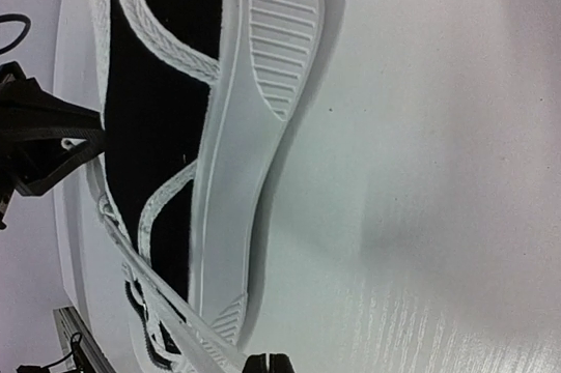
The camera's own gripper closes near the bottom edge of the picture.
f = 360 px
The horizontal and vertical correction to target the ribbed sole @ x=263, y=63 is 0.1 centimetres to the left and 7.4 centimetres up.
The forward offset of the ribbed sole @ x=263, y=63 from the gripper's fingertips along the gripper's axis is 6.5 centimetres.
